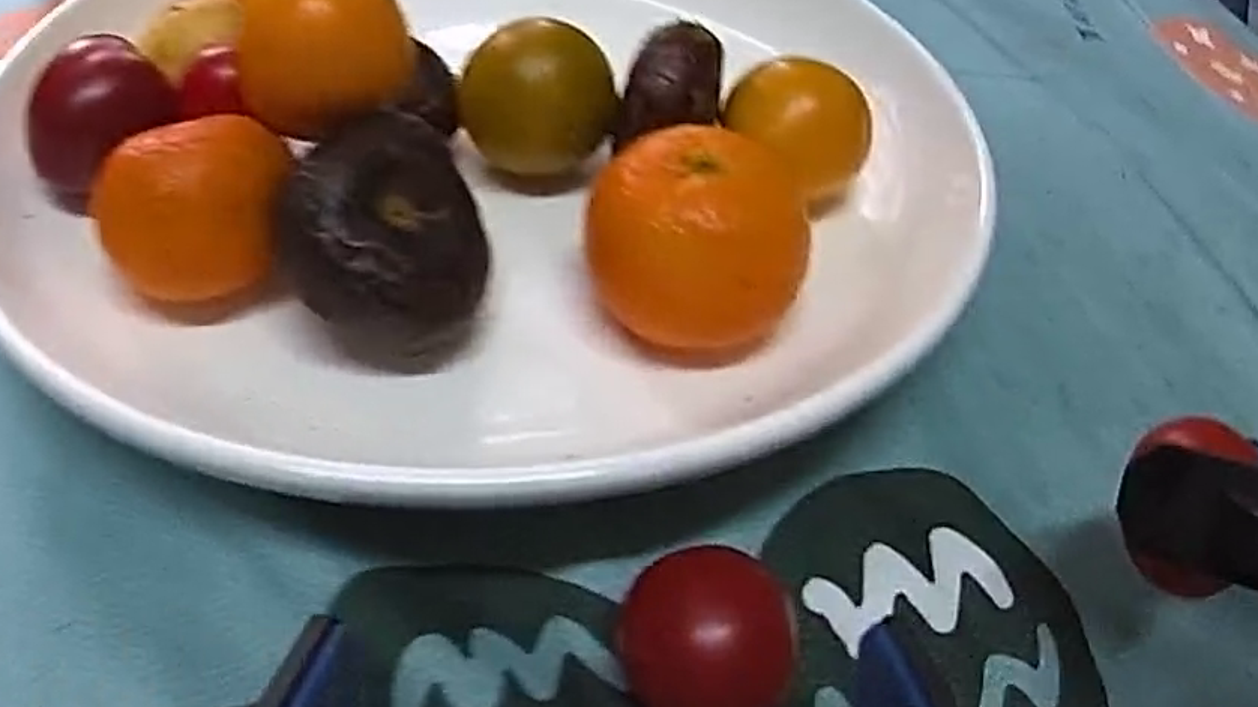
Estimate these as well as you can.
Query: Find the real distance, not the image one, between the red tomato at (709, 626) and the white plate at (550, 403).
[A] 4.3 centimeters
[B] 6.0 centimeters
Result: [B]
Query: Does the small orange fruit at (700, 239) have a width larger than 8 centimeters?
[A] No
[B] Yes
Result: [A]
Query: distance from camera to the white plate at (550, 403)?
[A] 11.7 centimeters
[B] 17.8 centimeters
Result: [B]
